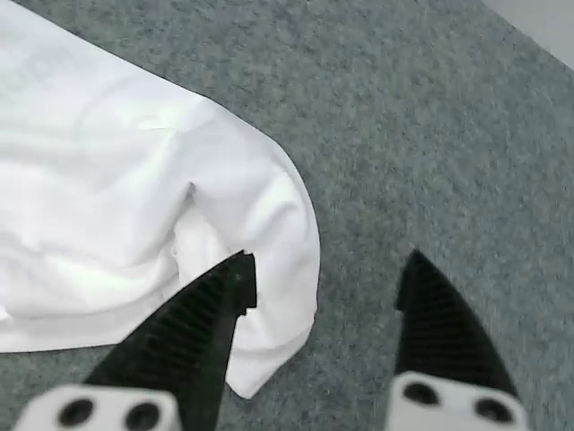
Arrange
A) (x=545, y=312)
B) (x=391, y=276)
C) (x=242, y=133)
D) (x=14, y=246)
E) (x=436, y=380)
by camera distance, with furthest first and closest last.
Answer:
(x=545, y=312)
(x=391, y=276)
(x=242, y=133)
(x=14, y=246)
(x=436, y=380)

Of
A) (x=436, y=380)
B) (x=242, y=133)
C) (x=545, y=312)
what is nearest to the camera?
(x=436, y=380)

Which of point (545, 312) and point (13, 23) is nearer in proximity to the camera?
point (13, 23)

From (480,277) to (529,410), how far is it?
12.2 cm

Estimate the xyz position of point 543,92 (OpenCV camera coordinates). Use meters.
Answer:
(0.273, -0.122, 0.427)

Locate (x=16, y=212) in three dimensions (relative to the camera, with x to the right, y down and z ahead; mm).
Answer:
(-145, 1, 224)

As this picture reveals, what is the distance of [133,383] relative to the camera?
0.080m

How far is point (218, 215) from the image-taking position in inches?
9.62

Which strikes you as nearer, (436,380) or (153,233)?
(436,380)

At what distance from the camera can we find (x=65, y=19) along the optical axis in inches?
9.91

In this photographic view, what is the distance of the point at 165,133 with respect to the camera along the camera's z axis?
247 millimetres

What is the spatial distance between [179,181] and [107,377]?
6.67 inches

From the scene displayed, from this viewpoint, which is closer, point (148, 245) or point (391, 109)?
point (148, 245)

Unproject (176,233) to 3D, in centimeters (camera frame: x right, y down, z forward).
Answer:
(-6.4, 1.4, 24.5)

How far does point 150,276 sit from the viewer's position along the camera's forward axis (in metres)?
0.242

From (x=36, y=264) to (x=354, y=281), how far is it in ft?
0.668

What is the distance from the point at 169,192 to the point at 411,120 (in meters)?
0.217

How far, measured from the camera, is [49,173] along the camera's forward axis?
0.761 feet

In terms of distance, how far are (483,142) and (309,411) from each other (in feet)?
0.922

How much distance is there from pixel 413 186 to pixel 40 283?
272mm

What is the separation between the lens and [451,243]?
0.344 meters

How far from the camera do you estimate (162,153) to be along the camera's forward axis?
24.4cm

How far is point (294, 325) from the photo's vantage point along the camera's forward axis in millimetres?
261
